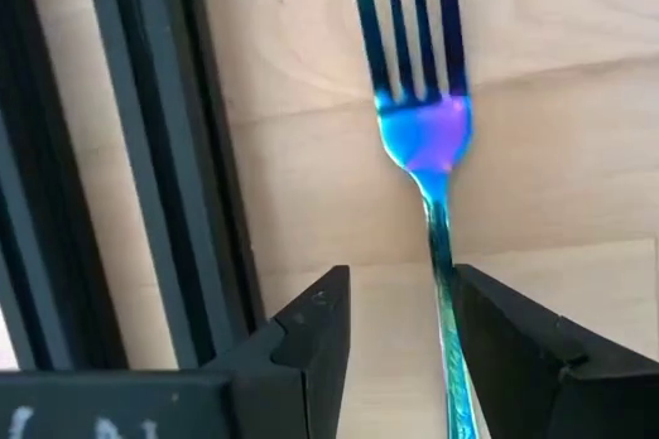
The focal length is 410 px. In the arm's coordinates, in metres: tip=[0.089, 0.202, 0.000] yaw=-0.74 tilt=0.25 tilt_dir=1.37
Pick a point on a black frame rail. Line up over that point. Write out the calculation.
Black frame rail: pixel (147, 174)
Going straight down, the gripper lands at: (406, 260)
Error right in the picture: about -0.084 m
Error up in the picture: about 0.030 m
Picture right, in the arm's axes = (cos(yaw), sin(yaw)) = (cos(-0.74), sin(-0.74)) = (0.738, -0.674)
Picture up, in the arm's axes = (-sin(yaw), cos(yaw)) = (0.674, 0.738)
Move = error right * picture right + error up * picture up = -0.084 * (0.738, -0.674) + 0.030 * (0.674, 0.738) = (-0.042, 0.079) m
Goal = tip + move = (0.089, 0.202) + (-0.042, 0.079) = (0.047, 0.281) m
Distance to move = sqrt((-0.042)^2 + 0.079^2) = 0.089 m
Lined up before moving (within 0.02 m)? 0.089 >= 0.02, so no
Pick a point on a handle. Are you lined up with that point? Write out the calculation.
Handle: pixel (453, 363)
Going straight down, the gripper lands at: (406, 260)
Error right in the picture: about 0.016 m
Error up in the picture: about -0.030 m
Picture right, in the arm's axes = (cos(yaw), sin(yaw)) = (cos(-0.74), sin(-0.74)) = (0.738, -0.674)
Picture up, in the arm's axes = (-sin(yaw), cos(yaw)) = (0.674, 0.738)
Move = error right * picture right + error up * picture up = 0.016 * (0.738, -0.674) + (-0.030) * (0.674, 0.738) = (-0.008, -0.033) m
Goal = tip + move = (0.089, 0.202) + (-0.008, -0.033) = (0.081, 0.169) m
Distance to move = sqrt((-0.008)^2 + (-0.033)^2) = 0.034 m
Lined up (within 0.02 m)? 0.034 >= 0.02, so no
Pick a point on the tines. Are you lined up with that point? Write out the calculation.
Tines: pixel (426, 39)
Going straight down, the gripper lands at: (406, 260)
Error right in the picture: about 0.005 m
Error up in the picture: about 0.070 m
Picture right, in the arm's axes = (cos(yaw), sin(yaw)) = (cos(-0.74), sin(-0.74)) = (0.738, -0.674)
Picture up, in the arm's axes = (-sin(yaw), cos(yaw)) = (0.674, 0.738)
Move = error right * picture right + error up * picture up = 0.005 * (0.738, -0.674) + 0.070 * (0.674, 0.738) = (0.051, 0.048) m
Goal = tip + move = (0.089, 0.202) + (0.051, 0.048) = (0.140, 0.250) m
Distance to move = sqrt(0.051^2 + 0.048^2) = 0.070 m
Lined up (within 0.02 m)? 0.070 >= 0.02, so no
